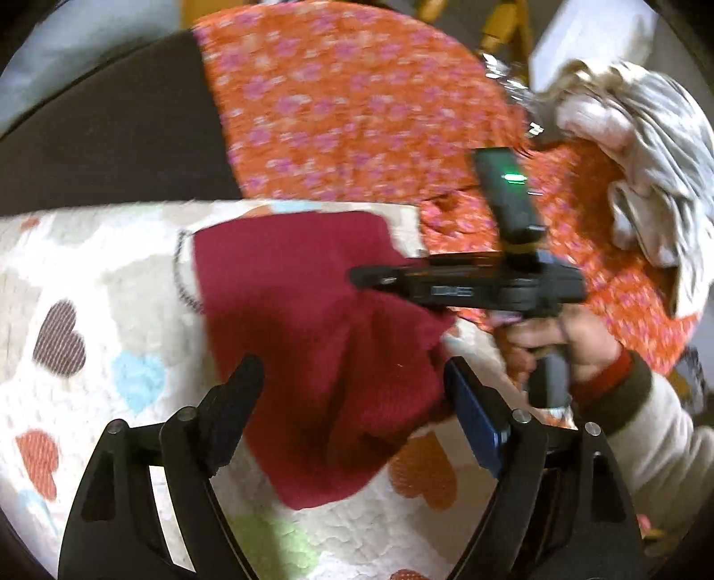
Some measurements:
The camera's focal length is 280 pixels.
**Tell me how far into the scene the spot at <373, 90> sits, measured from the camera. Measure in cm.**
33.8 centimeters

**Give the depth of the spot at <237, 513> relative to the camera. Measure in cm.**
14.8 centimeters

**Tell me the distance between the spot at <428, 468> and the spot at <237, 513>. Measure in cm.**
19.9 centimeters

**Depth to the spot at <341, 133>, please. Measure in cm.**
38.8 centimeters

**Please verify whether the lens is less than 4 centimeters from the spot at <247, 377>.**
no

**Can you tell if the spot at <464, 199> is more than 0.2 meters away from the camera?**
yes

